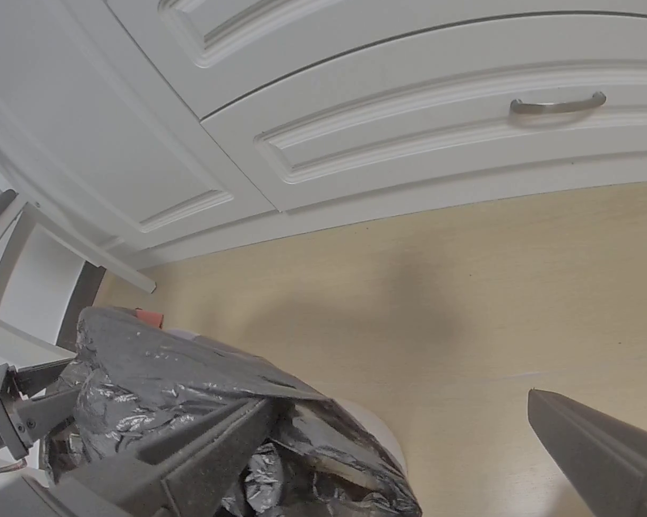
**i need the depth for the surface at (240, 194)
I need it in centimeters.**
42.9 cm from the camera.

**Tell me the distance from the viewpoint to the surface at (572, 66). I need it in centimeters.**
Maybe 15.8 cm.

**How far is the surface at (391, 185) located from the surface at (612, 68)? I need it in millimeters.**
About 298 mm apart.

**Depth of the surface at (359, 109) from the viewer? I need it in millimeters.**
Looks like 275 mm.

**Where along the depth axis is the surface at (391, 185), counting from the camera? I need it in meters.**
0.357 m from the camera.

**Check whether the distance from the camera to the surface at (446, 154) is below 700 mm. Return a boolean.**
true

